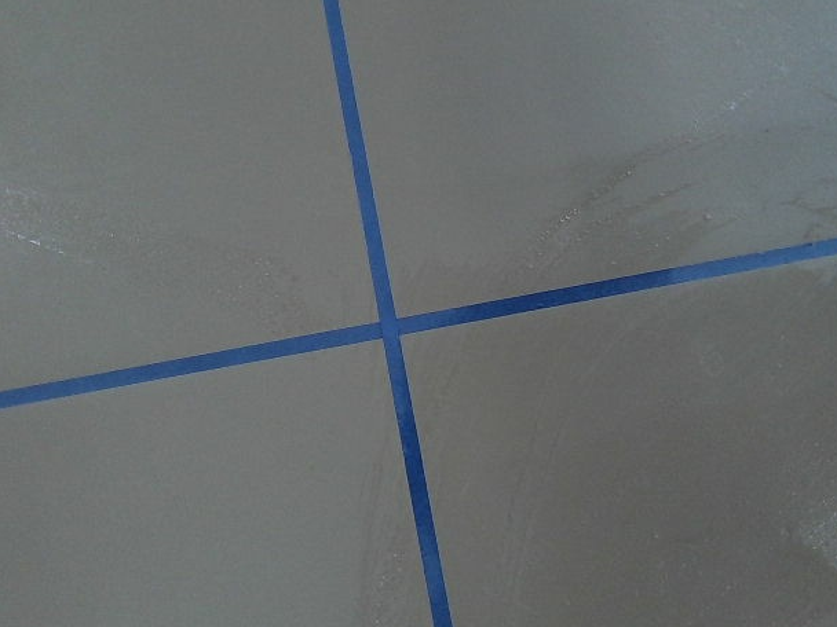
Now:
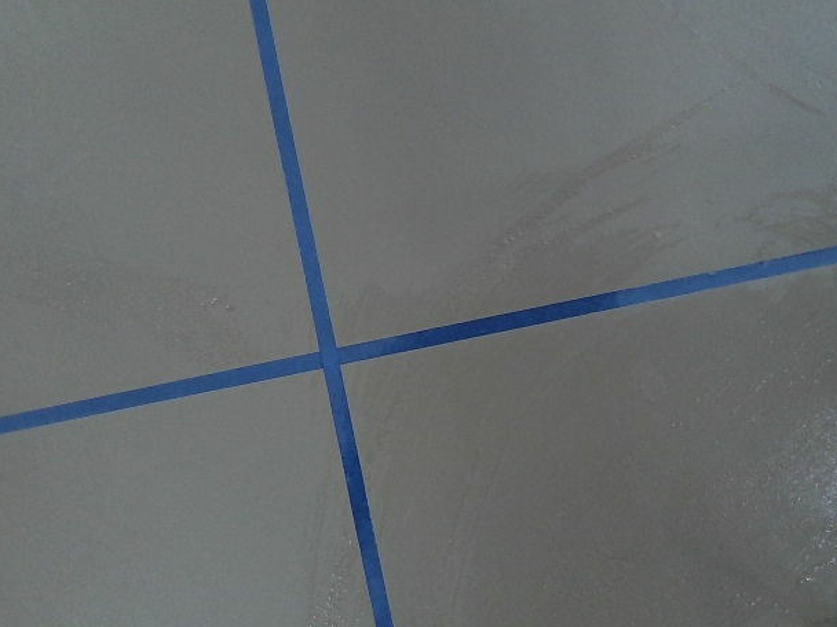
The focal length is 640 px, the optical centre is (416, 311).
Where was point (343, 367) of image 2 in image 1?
[402, 338]
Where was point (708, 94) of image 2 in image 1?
[748, 89]
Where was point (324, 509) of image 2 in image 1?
[380, 481]
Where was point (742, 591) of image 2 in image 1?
[815, 579]
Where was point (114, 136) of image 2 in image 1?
[195, 120]
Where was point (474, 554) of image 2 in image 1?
[533, 533]
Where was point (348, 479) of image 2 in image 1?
[406, 450]
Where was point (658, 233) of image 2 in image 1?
[708, 214]
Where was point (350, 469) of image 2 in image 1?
[407, 440]
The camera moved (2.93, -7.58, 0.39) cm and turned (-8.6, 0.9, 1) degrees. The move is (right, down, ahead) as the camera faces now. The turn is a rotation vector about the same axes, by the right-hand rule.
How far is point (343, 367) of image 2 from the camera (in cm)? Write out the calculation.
Match in image 1: (402, 338)
Lens distortion: small
With the camera's turn undone = (402, 338) rotated by (8.6, -0.9, -1) degrees = (391, 242)
Shift in y = 242 - 367 = -125 px
Pixels from centre = 242 - 311 = -69 px
Depth = (focal length · move down - pixels from centre · move ahead) / shift = (640 · (-7.58) - (-69) · 0.39) / (-125) = (-4851.2 - (-26.91)) / (-125) = -4824.29 / (-125) = 38.6 cm
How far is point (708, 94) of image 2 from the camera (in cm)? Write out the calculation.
Match in image 1: (748, 89)
Lens distortion: small
With the camera's turn undone = (748, 89) rotated by (8.6, -0.9, -1) degrees = (752, -29)
Shift in y = -29 - 94 = -123 px
Pixels from centre = -29 - 311 = -340 px
Depth = (focal length · move down - pixels from centre · move ahead) / shift = (640 · (-7.58) - (-340) · 0.39) / (-123) = (-4851.2 - (-132.6)) / (-123) = -4718.6 / (-123) = 38.4 cm
